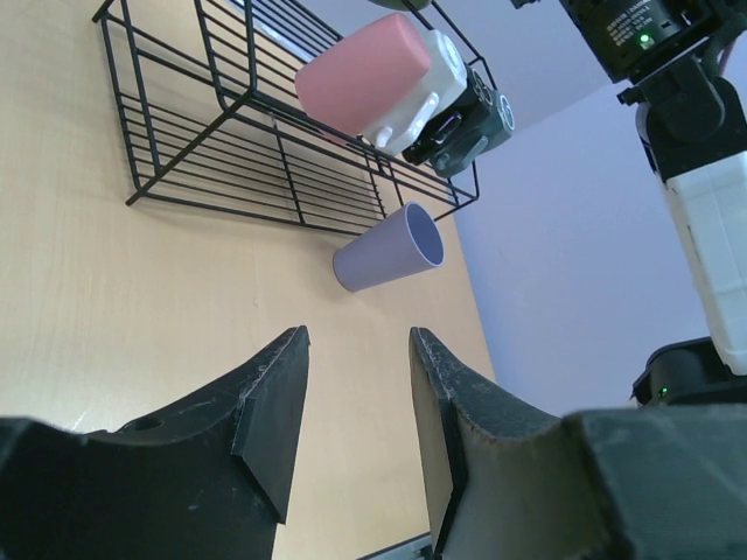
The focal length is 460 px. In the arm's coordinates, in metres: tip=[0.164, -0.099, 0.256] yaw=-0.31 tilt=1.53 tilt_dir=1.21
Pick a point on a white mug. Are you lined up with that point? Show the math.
White mug: pixel (398, 128)
Where the gripper would land, going straight down: (48, 463)
Offset right in the image ≈ 0.135 m
Offset up in the image ≈ 0.317 m
Image right, in the arm's axes = (cos(yaw), sin(yaw)) = (cos(-0.31), sin(-0.31)) = (0.952, -0.305)
Image up, in the arm's axes = (-sin(yaw), cos(yaw)) = (0.305, 0.952)
Move = offset right × image right + offset up × image up = 0.135 × (0.952, -0.305) + 0.317 × (0.305, 0.952) = (0.225, 0.261) m
Goal = tip + move = (0.164, -0.099) + (0.225, 0.261) = (0.389, 0.162) m
Distance to move = √(0.225² + 0.261²) = 0.345 m
Lined up (within 0.02 m)? 0.345 ≥ 0.02, so no
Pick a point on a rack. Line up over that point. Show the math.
Rack: pixel (255, 160)
Where the gripper would land, going straight down: (48, 463)
Offset right in the image ≈ 0.088 m
Offset up in the image ≈ 0.363 m
Image right, in the arm's axes = (cos(yaw), sin(yaw)) = (cos(-0.31), sin(-0.31)) = (0.952, -0.305)
Image up, in the arm's axes = (-sin(yaw), cos(yaw)) = (0.305, 0.952)
Move = offset right × image right + offset up × image up = 0.088 × (0.952, -0.305) + 0.363 × (0.305, 0.952) = (0.194, 0.319) m
Goal = tip + move = (0.164, -0.099) + (0.194, 0.319) = (0.358, 0.220) m
Distance to move = √(0.194² + 0.319²) = 0.373 m
Lined up before the move (within 0.02 m)? 0.373 ≥ 0.02, so no
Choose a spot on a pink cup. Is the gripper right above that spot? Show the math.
Pink cup: pixel (356, 81)
Where the gripper would land, going straight down: (48, 463)
Offset right in the image ≈ 0.056 m
Offset up in the image ≈ 0.287 m
Image right, in the arm's axes = (cos(yaw), sin(yaw)) = (cos(-0.31), sin(-0.31)) = (0.952, -0.305)
Image up, in the arm's axes = (-sin(yaw), cos(yaw)) = (0.305, 0.952)
Move = offset right × image right + offset up × image up = 0.056 × (0.952, -0.305) + 0.287 × (0.305, 0.952) = (0.141, 0.256) m
Goal = tip + move = (0.164, -0.099) + (0.141, 0.256) = (0.305, 0.157) m
Distance to move = √(0.141² + 0.256²) = 0.292 m
Lined up (within 0.02 m)? 0.292 ≥ 0.02, so no
